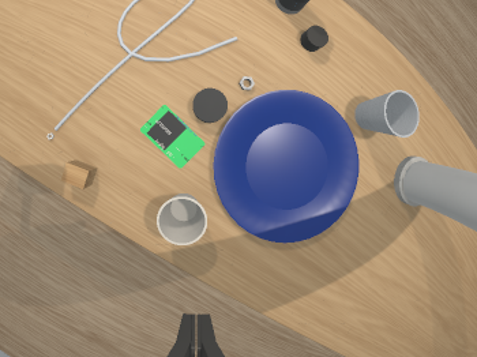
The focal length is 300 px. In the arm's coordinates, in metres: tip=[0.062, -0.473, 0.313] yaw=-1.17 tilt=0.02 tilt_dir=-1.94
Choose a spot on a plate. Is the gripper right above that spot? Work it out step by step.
Plate: at (285, 166)
Spot straight below the gripper: (194, 201)
Gap right in the picture ≈ 0.138 m
Gap up in the picture ≈ 0.050 m
Picture right, in the arm's axes = (cos(yaw), sin(yaw)) = (cos(-1.17), sin(-1.17)) = (0.390, -0.921)
Picture up, in the arm's axes = (-sin(yaw), cos(yaw)) = (0.921, 0.390)
Move = gap right × picture right + gap up × picture up = 0.138 × (0.390, -0.921) + 0.050 × (0.921, 0.390) = (0.100, -0.108) m
New position = tip + move = (0.062, -0.473) + (0.100, -0.108) = (0.162, -0.581) m
Length of the move = √(0.100² + (-0.108)²) = 0.147 m
Lined up (within 0.02 m)? 0.147 ≥ 0.02, so no
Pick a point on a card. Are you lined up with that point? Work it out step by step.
Card: at (172, 136)
Spot straight below the gripper: (194, 201)
Gap right in the picture ≈ -0.033 m
Gap up in the picture ≈ 0.090 m
Picture right, in the arm's axes = (cos(yaw), sin(yaw)) = (cos(-1.17), sin(-1.17)) = (0.390, -0.921)
Picture up, in the arm's axes = (-sin(yaw), cos(yaw)) = (0.921, 0.390)
Move = gap right × picture right + gap up × picture up = -0.033 × (0.390, -0.921) + 0.090 × (0.921, 0.390) = (0.070, 0.065) m
New position = tip + move = (0.062, -0.473) + (0.070, 0.065) = (0.132, -0.408) m
Length of the move = √(0.070² + 0.065²) = 0.096 m
Lined up (within 0.02 m)? 0.096 ≥ 0.02, so no
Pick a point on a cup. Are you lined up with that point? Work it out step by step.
Cup: at (181, 220)
Spot straight below the gripper: (194, 201)
Gap right in the picture ≈ -0.020 m
Gap up in the picture ≈ -0.036 m
Picture right, in the arm's axes = (cos(yaw), sin(yaw)) = (cos(-1.17), sin(-1.17)) = (0.390, -0.921)
Picture up, in the arm's axes = (-sin(yaw), cos(yaw)) = (0.921, 0.390)
Move = gap right × picture right + gap up × picture up = -0.020 × (0.390, -0.921) + (-0.036) × (0.921, 0.390) = (-0.041, 0.004) m
New position = tip + move = (0.062, -0.473) + (-0.041, 0.004) = (0.021, -0.469) m
Length of the move = √((-0.041)² + 0.004²) = 0.041 m
Lined up (within 0.02 m)? 0.041 ≥ 0.02, so no
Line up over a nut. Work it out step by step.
Nut: at (243, 86)
Spot straight below the gripper: (194, 201)
Gap right in the picture ≈ 0.069 m
Gap up in the picture ≈ 0.167 m
Picture right, in the arm's axes = (cos(yaw), sin(yaw)) = (cos(-1.17), sin(-1.17)) = (0.390, -0.921)
Picture up, in the arm's axes = (-sin(yaw), cos(yaw)) = (0.921, 0.390)
Move = gap right × picture right + gap up × picture up = 0.069 × (0.390, -0.921) + 0.167 × (0.921, 0.390) = (0.181, 0.002) m
New position = tip + move = (0.062, -0.473) + (0.181, 0.002) = (0.243, -0.471) m
Length of the move = √(0.181² + 0.002²) = 0.181 m
Lined up to begin with (within 0.02 m)? 0.181 ≥ 0.02, so no
